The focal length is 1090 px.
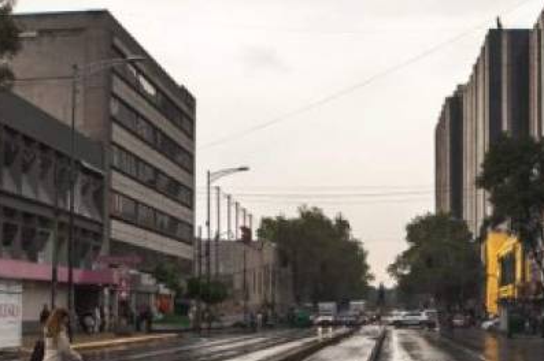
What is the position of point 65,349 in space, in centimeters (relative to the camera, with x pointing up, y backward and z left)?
(-251, -1636, 306)

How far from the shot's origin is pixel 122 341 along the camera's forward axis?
55.4 meters

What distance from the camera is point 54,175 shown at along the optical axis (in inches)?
2790

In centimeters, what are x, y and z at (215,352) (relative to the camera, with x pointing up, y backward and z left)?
(-676, -4291, 219)

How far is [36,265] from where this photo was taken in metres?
64.9

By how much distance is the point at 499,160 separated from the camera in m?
66.8

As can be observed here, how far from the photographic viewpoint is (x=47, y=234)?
6957cm

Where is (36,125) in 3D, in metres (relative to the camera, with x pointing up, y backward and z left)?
(3.34, -66.93, 14.17)

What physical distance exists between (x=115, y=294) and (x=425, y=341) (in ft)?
97.1

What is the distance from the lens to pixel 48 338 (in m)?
16.2

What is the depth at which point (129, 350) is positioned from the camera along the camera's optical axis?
46781mm

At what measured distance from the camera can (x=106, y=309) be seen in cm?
8023

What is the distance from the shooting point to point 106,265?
69.2 meters

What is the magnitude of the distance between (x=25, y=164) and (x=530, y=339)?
32.1 m
